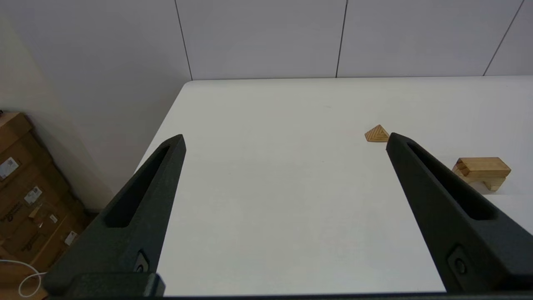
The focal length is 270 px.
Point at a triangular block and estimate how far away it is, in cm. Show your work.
Position in the image: (376, 134)
Opposite edges: (369, 141), (386, 130)
Span in the image = √((386 - 369)² + (141 - 130)²) = 20 px
True span ≈ 3.8 cm
Depth = focal length · true span / span in the image = 270 · 3.8 / 20 = 51.3 cm
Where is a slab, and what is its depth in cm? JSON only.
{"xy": [483, 166], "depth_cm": 39.3}
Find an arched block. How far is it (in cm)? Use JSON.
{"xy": [494, 184], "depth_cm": 40.2}
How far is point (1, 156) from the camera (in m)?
0.865
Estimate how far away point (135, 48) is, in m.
0.693
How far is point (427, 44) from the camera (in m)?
0.664
